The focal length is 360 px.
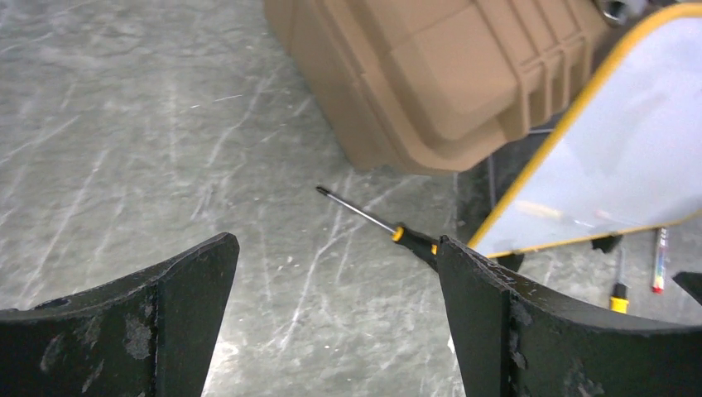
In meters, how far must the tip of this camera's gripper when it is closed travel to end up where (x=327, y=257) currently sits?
0.241

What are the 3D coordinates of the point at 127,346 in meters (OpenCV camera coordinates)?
(-0.048, 0.031, 0.076)

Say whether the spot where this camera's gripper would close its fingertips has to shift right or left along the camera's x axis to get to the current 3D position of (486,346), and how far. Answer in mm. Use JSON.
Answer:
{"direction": "right", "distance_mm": 42}

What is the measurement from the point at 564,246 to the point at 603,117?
0.270 meters

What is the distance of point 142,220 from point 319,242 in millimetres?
175

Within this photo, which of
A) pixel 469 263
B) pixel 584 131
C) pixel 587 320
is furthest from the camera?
pixel 584 131

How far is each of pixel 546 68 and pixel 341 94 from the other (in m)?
0.154

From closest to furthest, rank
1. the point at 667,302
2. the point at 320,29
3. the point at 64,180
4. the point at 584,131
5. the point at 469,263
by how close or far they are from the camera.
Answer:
the point at 469,263 → the point at 320,29 → the point at 584,131 → the point at 64,180 → the point at 667,302

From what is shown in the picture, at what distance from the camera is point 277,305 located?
0.371 metres

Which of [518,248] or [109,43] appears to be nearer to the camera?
[109,43]

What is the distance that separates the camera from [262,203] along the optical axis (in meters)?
0.372

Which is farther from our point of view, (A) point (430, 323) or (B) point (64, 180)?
(A) point (430, 323)

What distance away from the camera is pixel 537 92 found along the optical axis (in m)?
0.210

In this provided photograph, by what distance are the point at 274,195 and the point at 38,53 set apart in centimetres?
25.3

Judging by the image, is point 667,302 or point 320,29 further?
point 667,302

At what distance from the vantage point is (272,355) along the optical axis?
36.7 centimetres

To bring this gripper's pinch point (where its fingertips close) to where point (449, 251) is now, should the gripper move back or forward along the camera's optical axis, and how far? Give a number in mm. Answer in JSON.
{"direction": "back", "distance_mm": 19}

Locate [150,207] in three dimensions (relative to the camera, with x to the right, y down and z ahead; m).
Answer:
(-0.195, 0.006, 0.346)

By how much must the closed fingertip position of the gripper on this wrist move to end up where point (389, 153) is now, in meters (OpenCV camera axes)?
(0.031, -0.048, 0.079)

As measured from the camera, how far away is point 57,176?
0.328 metres

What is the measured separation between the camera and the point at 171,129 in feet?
1.161

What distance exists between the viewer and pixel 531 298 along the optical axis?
8.2 cm

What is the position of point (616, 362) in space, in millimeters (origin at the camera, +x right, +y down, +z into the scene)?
(39, 24, 51)

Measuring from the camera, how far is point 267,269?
37.0 centimetres

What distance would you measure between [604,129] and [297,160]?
0.272m

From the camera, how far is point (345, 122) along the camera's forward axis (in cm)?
33.0

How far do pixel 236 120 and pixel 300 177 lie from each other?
89 mm
